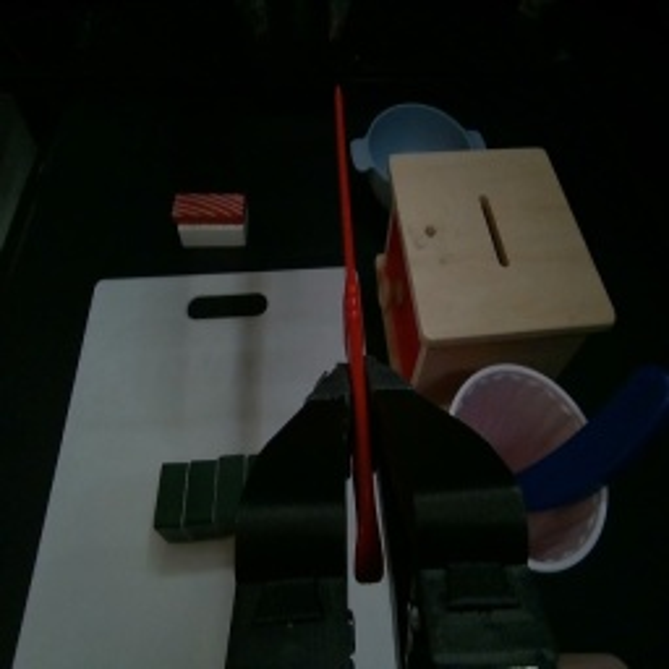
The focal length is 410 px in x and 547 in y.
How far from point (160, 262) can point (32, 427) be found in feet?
0.517

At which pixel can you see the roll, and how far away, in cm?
[197, 500], 29.2 cm

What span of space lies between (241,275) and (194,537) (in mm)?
195

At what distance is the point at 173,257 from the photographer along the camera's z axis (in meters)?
0.422

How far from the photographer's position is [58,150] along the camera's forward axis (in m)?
0.484

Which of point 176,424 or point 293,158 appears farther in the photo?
point 293,158

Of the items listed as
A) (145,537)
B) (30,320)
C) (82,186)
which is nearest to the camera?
(145,537)

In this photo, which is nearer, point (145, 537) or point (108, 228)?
point (145, 537)

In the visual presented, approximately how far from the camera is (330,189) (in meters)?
0.484

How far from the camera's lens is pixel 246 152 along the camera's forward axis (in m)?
0.502

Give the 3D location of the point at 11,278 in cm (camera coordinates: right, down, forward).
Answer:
(-32.1, -4.2, 39.9)

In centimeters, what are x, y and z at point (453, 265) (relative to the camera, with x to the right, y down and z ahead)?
(8.2, -3.7, 28.8)

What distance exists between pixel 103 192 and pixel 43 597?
0.318 metres

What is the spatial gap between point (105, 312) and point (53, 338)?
1.94 inches

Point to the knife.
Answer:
(346,291)

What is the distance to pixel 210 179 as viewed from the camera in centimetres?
47.7

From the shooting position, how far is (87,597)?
0.278 m

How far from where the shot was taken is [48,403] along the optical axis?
1.129 feet

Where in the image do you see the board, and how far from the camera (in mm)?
[158, 395], 348 mm

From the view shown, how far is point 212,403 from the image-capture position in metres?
0.349
